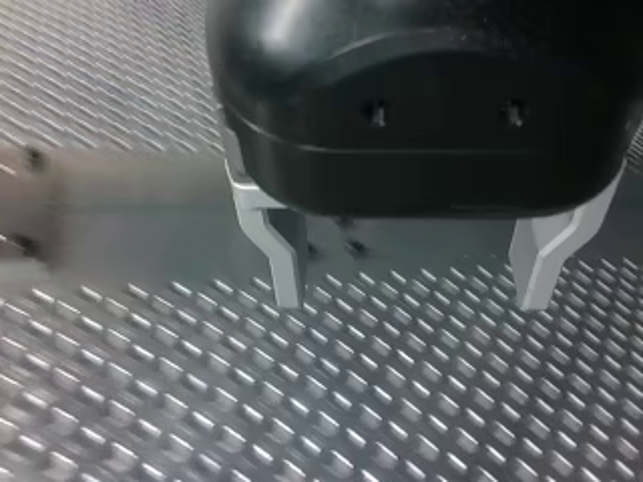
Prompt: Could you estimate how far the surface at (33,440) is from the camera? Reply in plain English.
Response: Roughly 23.0cm from the viewpoint.

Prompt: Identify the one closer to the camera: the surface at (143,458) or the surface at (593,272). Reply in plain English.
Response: the surface at (143,458)

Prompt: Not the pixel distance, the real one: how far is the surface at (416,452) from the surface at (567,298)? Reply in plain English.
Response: I'd say 16.3cm.

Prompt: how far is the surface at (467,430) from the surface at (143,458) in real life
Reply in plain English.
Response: It's about 13.6cm.

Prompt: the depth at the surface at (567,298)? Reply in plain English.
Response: It's about 36.2cm away.

